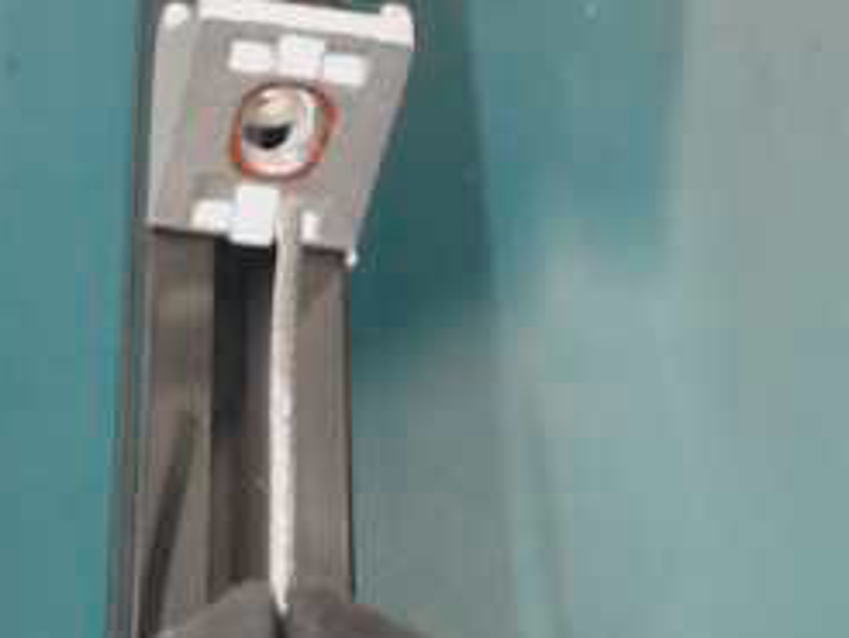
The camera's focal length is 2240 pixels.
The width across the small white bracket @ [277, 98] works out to 2.2 centimetres.
